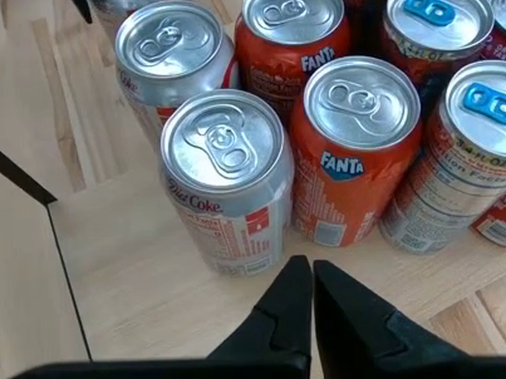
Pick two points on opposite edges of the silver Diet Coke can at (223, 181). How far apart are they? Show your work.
True span ≈ 5.7 cm
Edge pixels: (163, 181), (291, 181)
Span in the image = 291 − 163 = 128 px
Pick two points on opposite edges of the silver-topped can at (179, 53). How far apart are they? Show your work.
True span ≈ 6.0 cm
Edge pixels: (125, 95), (218, 24)
Span in the image = √((218 − 125)² + (95 − 24)²) = 117 px
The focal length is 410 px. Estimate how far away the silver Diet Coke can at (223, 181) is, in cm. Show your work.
Distance from the camera = focal length × true span / span in the image = 410 × 5.7 / 128 = 18.3 cm
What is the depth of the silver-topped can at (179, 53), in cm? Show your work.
Distance from the camera = focal length × true span / span in the image = 410 × 6.0 / 117 = 21.0 cm
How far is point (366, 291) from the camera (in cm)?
8.3
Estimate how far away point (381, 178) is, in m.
0.20
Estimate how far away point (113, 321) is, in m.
0.27
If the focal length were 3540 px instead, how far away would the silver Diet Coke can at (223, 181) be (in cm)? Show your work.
Distance from the camera = focal length × true span / span in the image = 3540 × 5.7 / 128 = 157.6 cm
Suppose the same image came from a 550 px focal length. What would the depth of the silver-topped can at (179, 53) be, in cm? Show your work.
Distance from the camera = focal length × true span / span in the image = 550 × 6.0 / 117 = 28.2 cm
